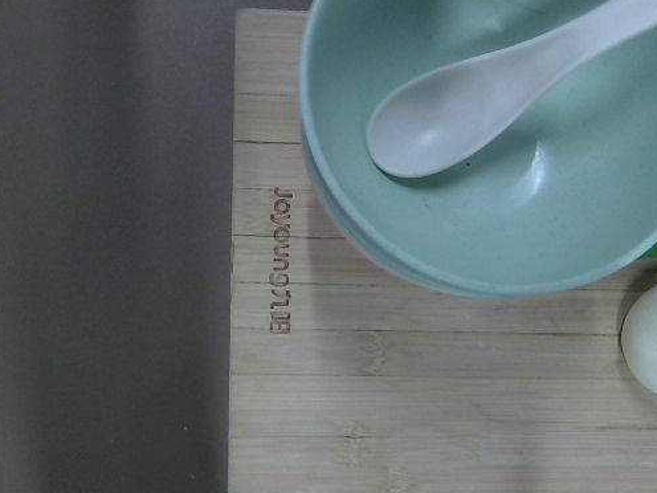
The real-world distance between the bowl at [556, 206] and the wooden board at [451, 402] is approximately 4.6 inches.
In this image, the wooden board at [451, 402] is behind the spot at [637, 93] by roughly 3.0 inches.
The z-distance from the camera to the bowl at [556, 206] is 9.3 inches.
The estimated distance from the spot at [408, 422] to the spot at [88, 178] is 7.8 inches.
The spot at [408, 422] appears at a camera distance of 11.8 inches.
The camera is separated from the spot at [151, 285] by 12.0 inches.
